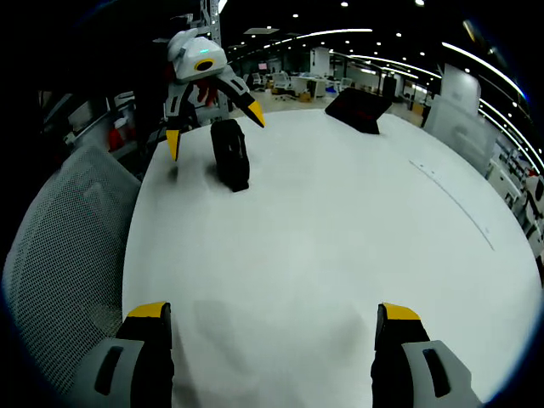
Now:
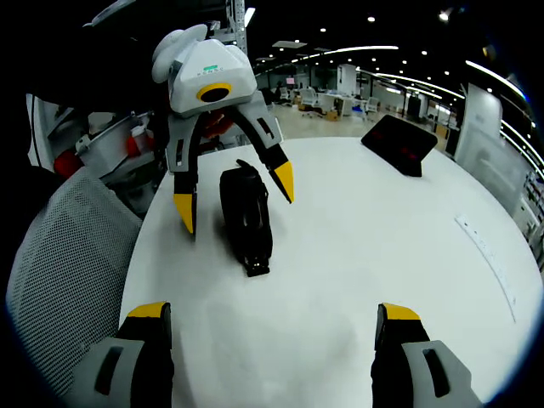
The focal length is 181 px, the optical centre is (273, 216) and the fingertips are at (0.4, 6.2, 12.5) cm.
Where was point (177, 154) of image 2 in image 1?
[172, 106]
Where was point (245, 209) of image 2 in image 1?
[229, 140]
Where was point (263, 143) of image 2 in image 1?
[237, 92]
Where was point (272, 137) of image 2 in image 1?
[242, 89]
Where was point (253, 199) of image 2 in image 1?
[235, 134]
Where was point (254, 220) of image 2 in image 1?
[236, 147]
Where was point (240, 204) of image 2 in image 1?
[226, 137]
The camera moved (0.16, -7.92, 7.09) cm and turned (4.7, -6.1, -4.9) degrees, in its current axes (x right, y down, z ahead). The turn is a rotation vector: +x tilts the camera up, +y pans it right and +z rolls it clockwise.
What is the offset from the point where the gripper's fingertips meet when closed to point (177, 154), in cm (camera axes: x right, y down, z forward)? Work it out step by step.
Same point in image 1: (172, 106)
Lens distortion: too large to triangulate
Estimated depth ≈ 15.9 cm
Right of the camera ≈ -10.0 cm
Down from the camera ≈ -6.5 cm
From the fingertips = (right, down, depth) - fingertips = (-10.0, -6.5, 15.9) - (0.4, 6.2, 12.5) = (-10.4, -12.7, 3.4) cm
Would the fingertips close on that exact spot? no
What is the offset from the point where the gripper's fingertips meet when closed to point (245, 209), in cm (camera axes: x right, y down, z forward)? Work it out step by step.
Same point in image 1: (229, 140)
Lens distortion: too large to triangulate
Estimated depth ≈ 17.1 cm
Right of the camera = (x - centre x) * depth / focal length = (245 - 273) * 17.1 / 181 = -2.6 cm
Down from the camera = (y - centre y) * depth / focal length = (209 - 216) * 17.1 / 181 = -0.7 cm
From the fingertips = (right, down, depth) - fingertips = (-2.6, -0.7, 17.1) - (0.4, 6.2, 12.5) = (-3.0, -6.9, 4.6) cm
Would the fingertips close on that exact spot? no
